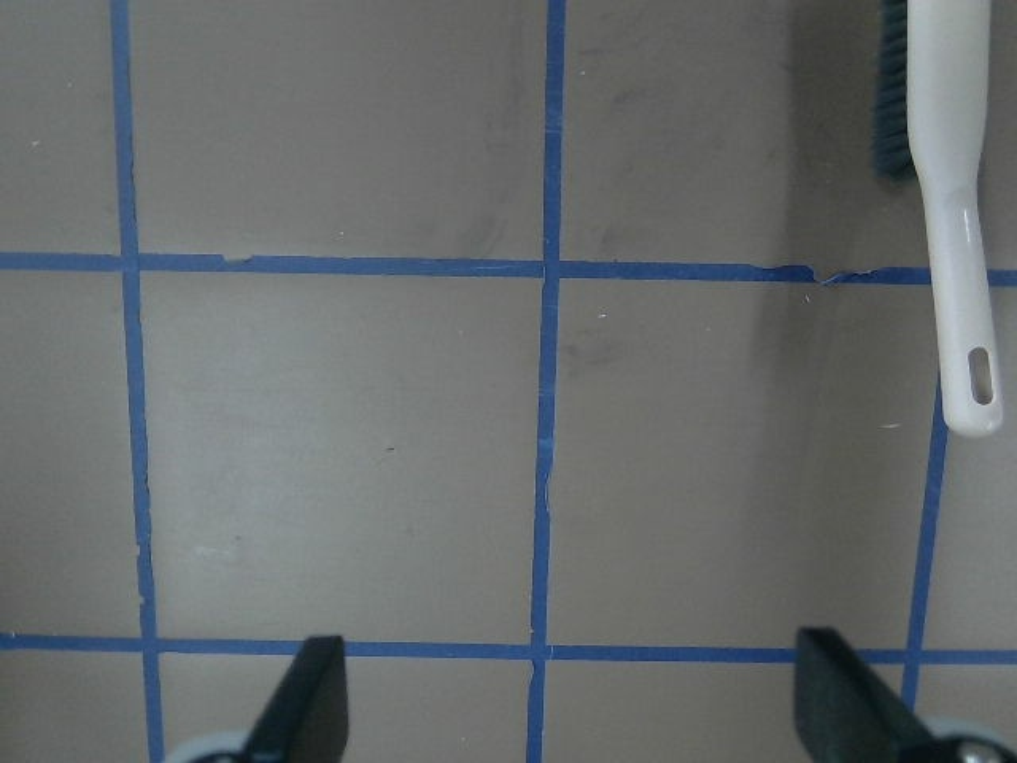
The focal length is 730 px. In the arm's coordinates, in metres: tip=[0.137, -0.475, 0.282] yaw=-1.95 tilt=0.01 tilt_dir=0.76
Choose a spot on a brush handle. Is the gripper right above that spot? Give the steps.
Brush handle: pixel (947, 30)
Going straight down, the gripper lands at: (535, 434)
Offset right in the picture ≈ 0.203 m
Offset up in the picture ≈ 0.210 m
Picture right, in the arm's axes = (cos(yaw), sin(yaw)) = (cos(-1.95), sin(-1.95)) = (-0.370, -0.929)
Picture up, in the arm's axes = (-sin(yaw), cos(yaw)) = (0.929, -0.370)
Move = offset right · picture right + offset up · picture up = 0.203 · (-0.370, -0.929) + 0.210 · (0.929, -0.370) = (0.120, -0.266) m
New position = tip + move = (0.137, -0.475) + (0.120, -0.266) = (0.257, -0.741) m
Distance to move = √(0.120² + (-0.266)²) = 0.292 m
Lined up (within 0.02 m)? 0.292 ≥ 0.02, so no
